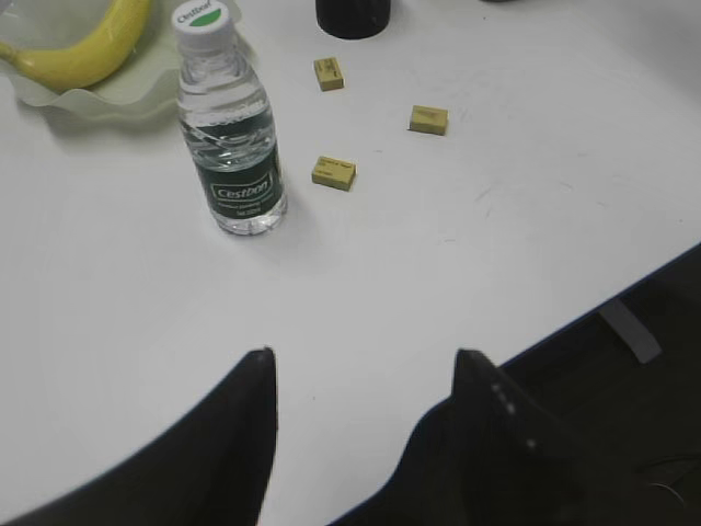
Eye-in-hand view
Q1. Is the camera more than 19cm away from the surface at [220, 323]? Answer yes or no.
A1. yes

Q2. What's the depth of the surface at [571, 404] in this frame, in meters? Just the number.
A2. 1.059

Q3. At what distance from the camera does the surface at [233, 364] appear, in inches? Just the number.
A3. 14.1

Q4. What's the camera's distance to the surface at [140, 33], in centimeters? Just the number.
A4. 52.1

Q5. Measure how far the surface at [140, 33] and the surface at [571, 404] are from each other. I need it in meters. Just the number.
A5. 0.978

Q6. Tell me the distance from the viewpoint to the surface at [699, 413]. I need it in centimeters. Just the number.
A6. 104.7

